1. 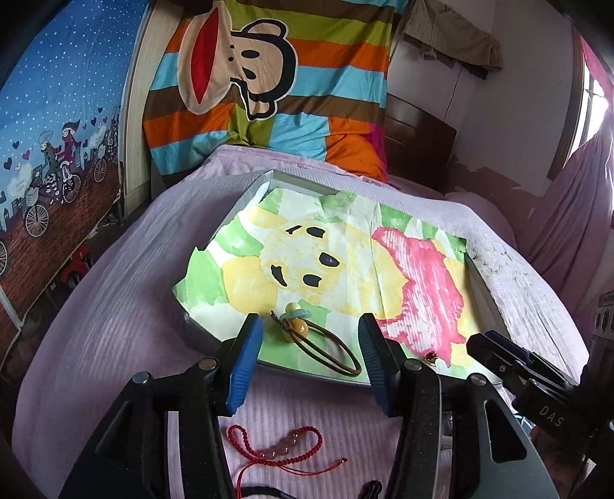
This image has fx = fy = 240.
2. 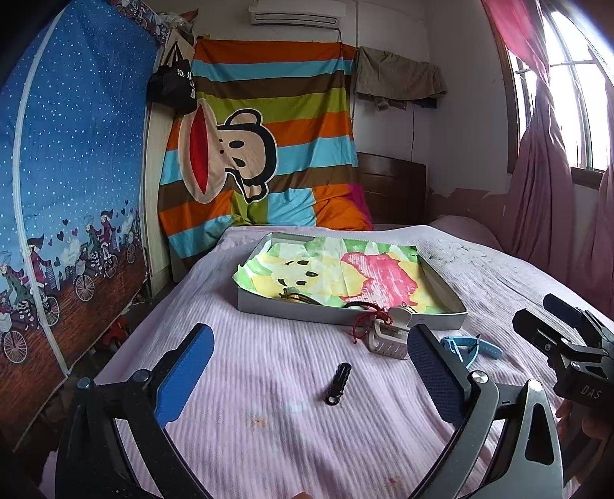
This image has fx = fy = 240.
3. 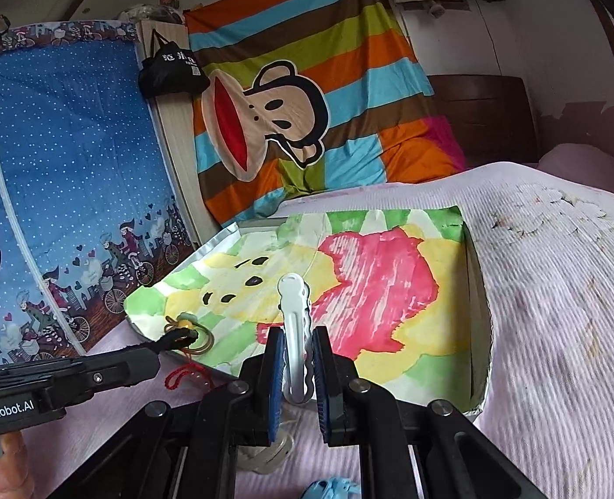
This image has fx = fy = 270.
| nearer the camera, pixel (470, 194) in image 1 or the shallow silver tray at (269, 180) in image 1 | The shallow silver tray at (269, 180) in image 1 |
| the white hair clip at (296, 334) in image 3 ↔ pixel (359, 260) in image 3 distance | 21.1 centimeters |
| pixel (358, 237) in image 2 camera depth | 60.1 centimeters |
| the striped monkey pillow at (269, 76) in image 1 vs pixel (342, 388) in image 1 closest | Pixel (342, 388) in image 1 |
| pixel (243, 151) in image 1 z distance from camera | 88.3 centimeters |
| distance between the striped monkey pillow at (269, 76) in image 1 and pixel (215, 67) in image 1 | 30.2 centimeters |
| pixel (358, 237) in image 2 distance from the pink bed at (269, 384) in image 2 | 47.2 centimeters |
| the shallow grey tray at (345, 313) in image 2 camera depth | 28.5 centimeters |
